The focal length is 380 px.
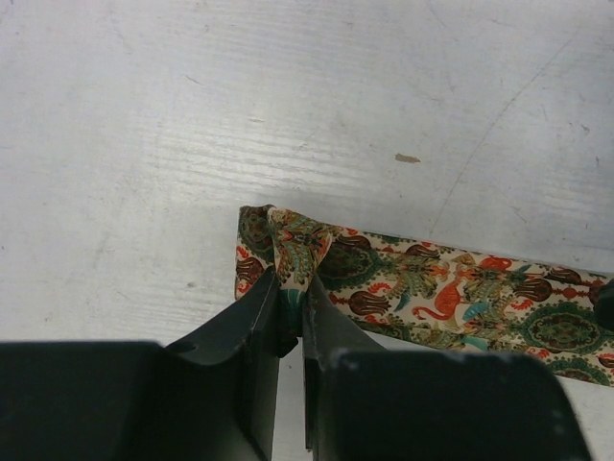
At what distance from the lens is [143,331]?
18.9 centimetres

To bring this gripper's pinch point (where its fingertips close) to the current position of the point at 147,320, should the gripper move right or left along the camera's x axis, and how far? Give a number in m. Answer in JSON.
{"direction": "left", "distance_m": 0.074}

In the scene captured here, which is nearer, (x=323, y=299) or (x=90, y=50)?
(x=323, y=299)

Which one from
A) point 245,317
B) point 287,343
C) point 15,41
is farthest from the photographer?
point 15,41

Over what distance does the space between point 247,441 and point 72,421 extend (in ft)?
0.18

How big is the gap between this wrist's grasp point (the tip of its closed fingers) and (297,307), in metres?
0.03

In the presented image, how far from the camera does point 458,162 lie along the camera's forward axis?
0.19 meters

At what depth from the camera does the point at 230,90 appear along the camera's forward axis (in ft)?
0.59

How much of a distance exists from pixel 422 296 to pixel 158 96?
159 mm

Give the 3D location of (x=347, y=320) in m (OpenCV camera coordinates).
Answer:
(0.011, 0.021, 0.094)

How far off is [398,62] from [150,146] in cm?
12.7

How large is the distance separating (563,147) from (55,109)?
25.0 cm

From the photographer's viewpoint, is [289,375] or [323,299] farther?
[289,375]

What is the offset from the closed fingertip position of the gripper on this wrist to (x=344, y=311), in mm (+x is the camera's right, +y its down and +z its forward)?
(24, 19, 30)

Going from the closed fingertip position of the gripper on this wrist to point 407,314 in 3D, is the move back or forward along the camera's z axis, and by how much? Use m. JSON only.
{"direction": "forward", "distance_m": 0.030}

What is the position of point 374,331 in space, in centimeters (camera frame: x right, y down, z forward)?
(3.4, 4.7, 18.4)

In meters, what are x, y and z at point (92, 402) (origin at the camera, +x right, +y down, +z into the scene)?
(-0.018, 0.014, 0.031)

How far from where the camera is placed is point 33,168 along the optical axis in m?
0.18

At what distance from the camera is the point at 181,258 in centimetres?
18.7

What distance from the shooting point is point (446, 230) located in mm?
188

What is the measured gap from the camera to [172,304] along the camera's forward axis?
189mm

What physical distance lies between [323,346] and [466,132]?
0.497 ft

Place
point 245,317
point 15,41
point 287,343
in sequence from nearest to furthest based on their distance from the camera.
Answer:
point 245,317
point 287,343
point 15,41

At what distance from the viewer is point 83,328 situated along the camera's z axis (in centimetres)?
18.9

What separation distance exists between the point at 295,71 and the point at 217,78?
38mm

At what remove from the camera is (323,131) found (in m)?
0.18

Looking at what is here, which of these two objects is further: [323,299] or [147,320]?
[147,320]
